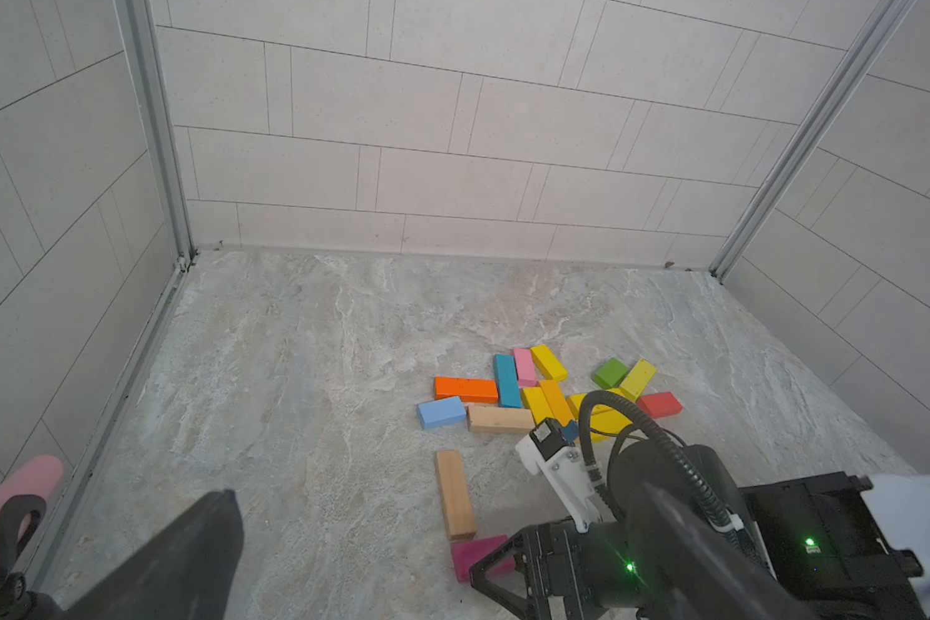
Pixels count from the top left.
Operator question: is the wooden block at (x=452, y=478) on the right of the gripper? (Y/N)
Y

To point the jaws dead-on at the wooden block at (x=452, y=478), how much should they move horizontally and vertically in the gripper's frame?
1.7 centimetres right, 32.4 centimetres down

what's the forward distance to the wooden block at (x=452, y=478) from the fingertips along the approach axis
approximately 25.8 centimetres

